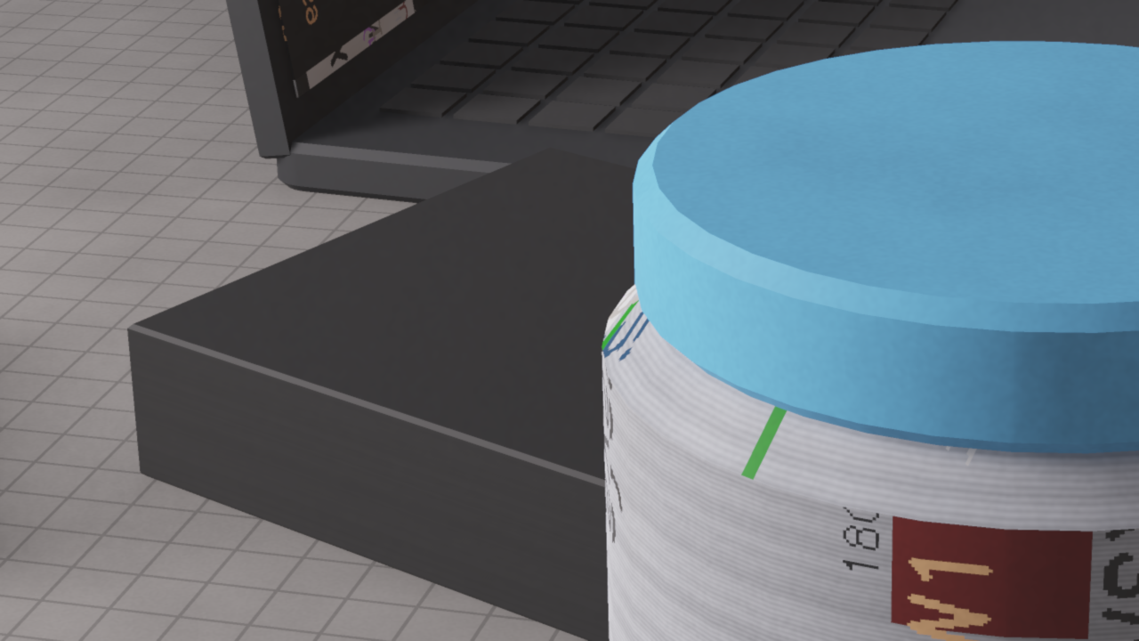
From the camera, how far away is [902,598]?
28.6 centimetres

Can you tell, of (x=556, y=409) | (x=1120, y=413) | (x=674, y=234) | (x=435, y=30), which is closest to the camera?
(x=1120, y=413)

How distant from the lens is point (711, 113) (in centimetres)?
32.8

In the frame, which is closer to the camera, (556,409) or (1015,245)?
(1015,245)

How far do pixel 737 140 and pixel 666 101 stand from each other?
1.354 feet

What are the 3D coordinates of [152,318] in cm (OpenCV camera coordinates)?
(-7.7, 0.0, 56.7)

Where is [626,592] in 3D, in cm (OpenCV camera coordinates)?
(0.6, 2.8, 31.8)

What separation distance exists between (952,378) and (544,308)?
290 mm

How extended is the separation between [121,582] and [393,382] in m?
0.059

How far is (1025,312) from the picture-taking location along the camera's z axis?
277 millimetres

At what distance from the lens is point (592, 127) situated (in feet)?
2.346

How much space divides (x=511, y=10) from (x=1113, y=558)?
53.7 cm

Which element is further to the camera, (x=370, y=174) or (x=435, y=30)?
(x=435, y=30)

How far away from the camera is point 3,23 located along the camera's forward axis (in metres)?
0.850

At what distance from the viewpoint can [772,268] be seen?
11.34 inches

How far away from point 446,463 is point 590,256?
82 mm

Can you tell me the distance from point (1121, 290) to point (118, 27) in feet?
1.954

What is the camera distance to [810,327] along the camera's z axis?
11.22 inches

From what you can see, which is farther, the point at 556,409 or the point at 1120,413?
the point at 556,409

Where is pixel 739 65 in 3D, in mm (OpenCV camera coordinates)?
(42, -63, 758)

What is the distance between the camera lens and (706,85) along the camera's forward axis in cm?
74.3

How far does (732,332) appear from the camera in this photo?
29.3cm

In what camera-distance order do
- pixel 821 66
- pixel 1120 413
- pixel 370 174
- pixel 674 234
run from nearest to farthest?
pixel 1120 413
pixel 674 234
pixel 821 66
pixel 370 174
